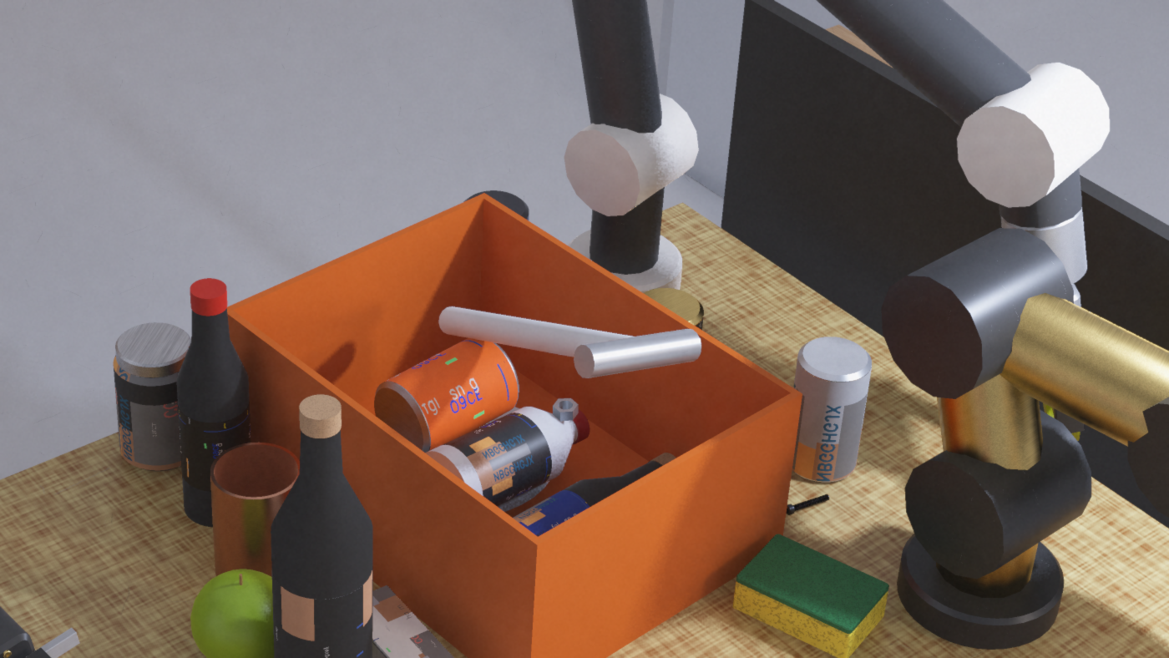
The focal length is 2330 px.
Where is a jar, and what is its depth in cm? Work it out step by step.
Position in the image: (149, 394)
Opposite edges: (142, 469), (154, 322)
Span in the image = sqrt((154 - 142)^2 + (469 - 322)^2) = 147 px
True span ≈ 13.2 cm
Depth = focal length * true span / span in the image = 2330 * 13.2 / 147 = 209.2 cm
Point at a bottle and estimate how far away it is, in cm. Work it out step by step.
Position in the image: (321, 549)
Opposite edges: (271, 527), (371, 525)
Span in the image = sqrt((371 - 271)^2 + (527 - 525)^2) = 100 px
True span ≈ 7.4 cm
Depth = focal length * true span / span in the image = 2330 * 7.4 / 100 = 172.4 cm
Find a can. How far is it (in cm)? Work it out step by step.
Position in the image: (448, 394)
Opposite edges: (428, 359), (466, 433)
Span in the image = sqrt((466 - 428)^2 + (433 - 359)^2) = 83 px
True span ≈ 7.1 cm
Depth = focal length * true span / span in the image = 2330 * 7.1 / 83 = 199.3 cm
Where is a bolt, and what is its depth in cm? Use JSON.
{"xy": [806, 503], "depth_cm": 207.7}
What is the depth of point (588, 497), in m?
1.981
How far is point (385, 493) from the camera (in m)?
1.902
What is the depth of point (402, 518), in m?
1.896
